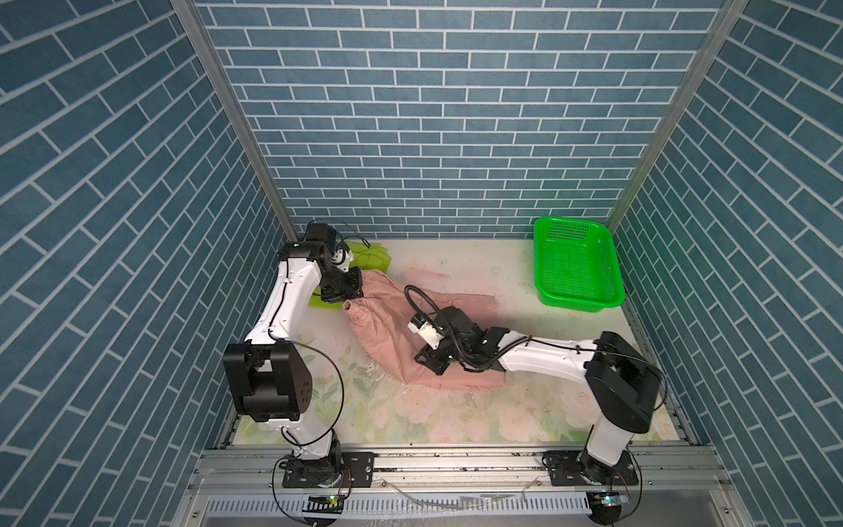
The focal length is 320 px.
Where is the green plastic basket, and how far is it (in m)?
(577, 261), 1.182 m
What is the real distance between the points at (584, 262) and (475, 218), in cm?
42.5
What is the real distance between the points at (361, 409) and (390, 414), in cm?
8.2
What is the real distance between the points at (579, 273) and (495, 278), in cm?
30.0
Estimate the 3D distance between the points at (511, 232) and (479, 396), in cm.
66.2
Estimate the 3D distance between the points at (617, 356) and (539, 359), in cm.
11.9
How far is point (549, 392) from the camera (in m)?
0.870
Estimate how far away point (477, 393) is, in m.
0.873
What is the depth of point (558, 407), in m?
0.850
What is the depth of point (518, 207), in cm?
117.6
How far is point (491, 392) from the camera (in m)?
0.873
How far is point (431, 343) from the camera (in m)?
0.759
